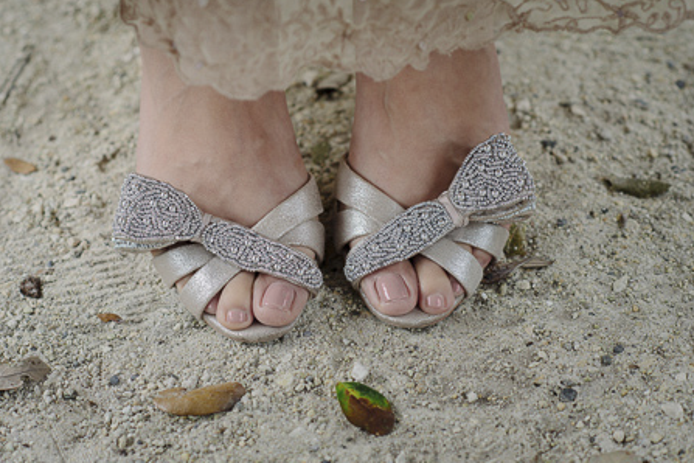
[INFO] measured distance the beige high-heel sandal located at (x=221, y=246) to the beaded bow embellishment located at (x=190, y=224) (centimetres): 1.9
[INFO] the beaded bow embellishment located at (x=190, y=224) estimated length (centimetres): 10.9
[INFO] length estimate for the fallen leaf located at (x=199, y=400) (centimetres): 4.3
